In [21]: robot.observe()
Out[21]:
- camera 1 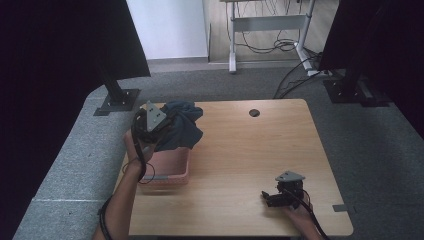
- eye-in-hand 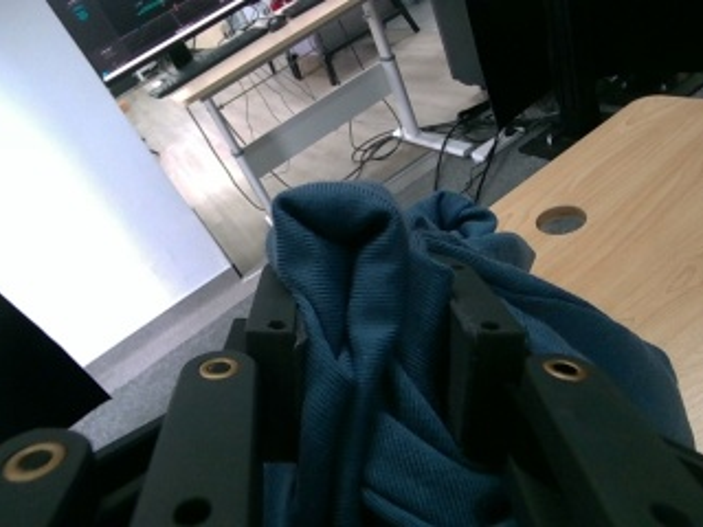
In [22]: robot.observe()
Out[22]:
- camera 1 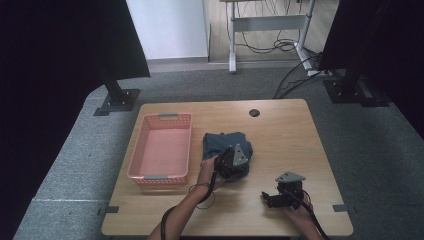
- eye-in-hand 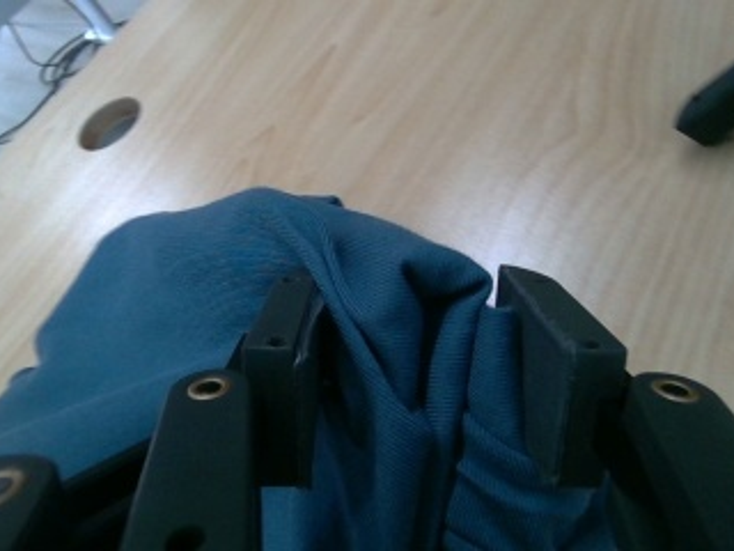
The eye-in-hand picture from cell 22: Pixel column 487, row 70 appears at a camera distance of 260 mm.
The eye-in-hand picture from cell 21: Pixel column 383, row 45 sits 1959 mm from the camera.
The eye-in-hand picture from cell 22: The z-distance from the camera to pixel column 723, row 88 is 181 mm.
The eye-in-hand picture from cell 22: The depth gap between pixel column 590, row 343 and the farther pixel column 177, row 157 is 225 mm.
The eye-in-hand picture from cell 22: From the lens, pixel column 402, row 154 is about 247 mm away.
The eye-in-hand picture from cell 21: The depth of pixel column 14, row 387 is 1115 mm.
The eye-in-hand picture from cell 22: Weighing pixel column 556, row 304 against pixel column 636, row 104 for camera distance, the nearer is pixel column 556, row 304.
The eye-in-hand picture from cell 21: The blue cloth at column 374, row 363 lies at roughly 82 mm from the camera.
